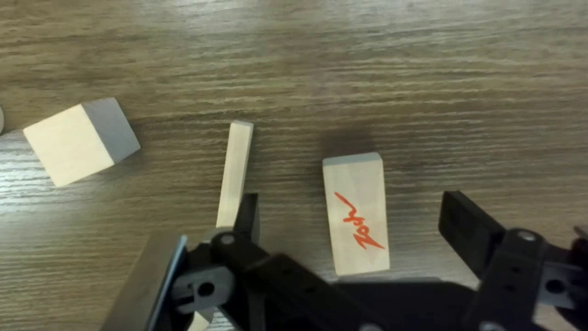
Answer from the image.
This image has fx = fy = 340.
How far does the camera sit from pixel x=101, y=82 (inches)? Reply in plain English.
From the viewpoint of this photo, pixel x=101, y=82 is 6.4 in away.
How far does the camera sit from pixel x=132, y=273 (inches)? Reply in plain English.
From the viewpoint of this photo, pixel x=132, y=273 is 3.7 in away.
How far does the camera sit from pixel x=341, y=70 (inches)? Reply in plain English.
From the viewpoint of this photo, pixel x=341, y=70 is 6.3 in away.
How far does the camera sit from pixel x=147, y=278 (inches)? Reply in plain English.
From the viewpoint of this photo, pixel x=147, y=278 is 3.6 in away.
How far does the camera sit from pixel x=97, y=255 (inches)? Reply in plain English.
From the viewpoint of this photo, pixel x=97, y=255 is 7.4 in away.
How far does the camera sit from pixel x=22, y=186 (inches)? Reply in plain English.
From the viewpoint of this photo, pixel x=22, y=186 is 7.0 in away.
